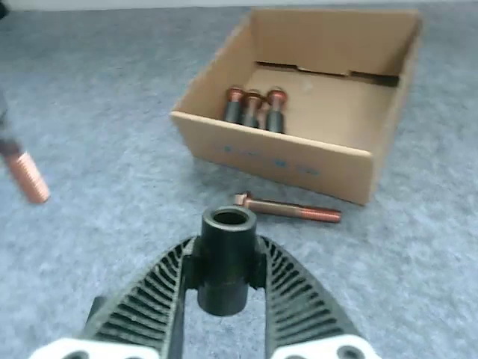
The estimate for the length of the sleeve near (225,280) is 0.04 m.
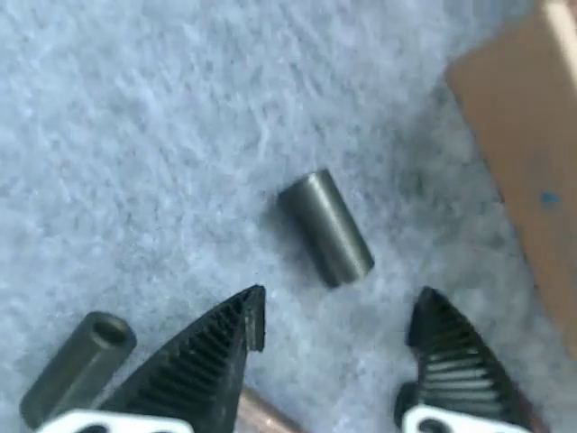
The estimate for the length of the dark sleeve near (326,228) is 0.03 m.
